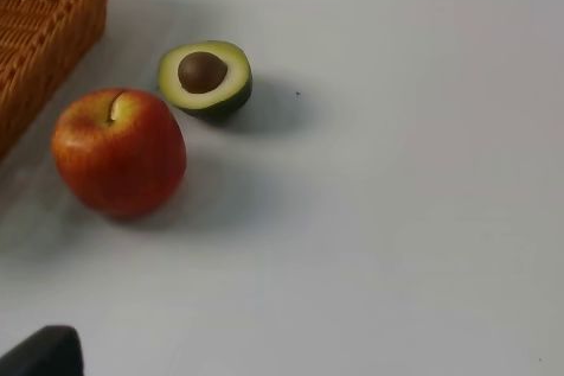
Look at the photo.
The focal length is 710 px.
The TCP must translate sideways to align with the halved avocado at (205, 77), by 9.6 cm left.
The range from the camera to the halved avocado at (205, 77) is 49.8 cm.
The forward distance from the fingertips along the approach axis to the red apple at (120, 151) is 29.9 cm.
